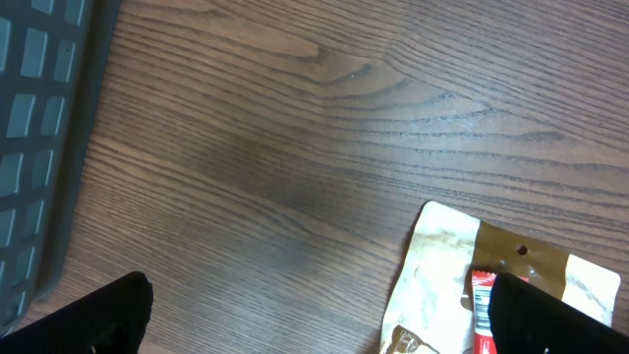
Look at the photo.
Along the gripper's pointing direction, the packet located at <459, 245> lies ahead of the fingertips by 12 cm.
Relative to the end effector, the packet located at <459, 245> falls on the right.
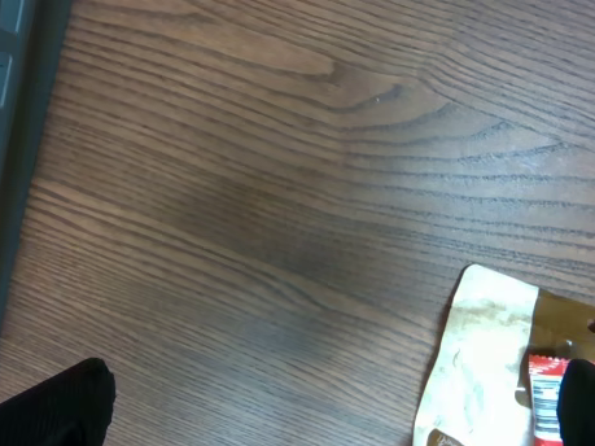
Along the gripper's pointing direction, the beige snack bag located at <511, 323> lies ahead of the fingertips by 12 cm.
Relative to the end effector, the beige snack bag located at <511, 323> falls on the right.
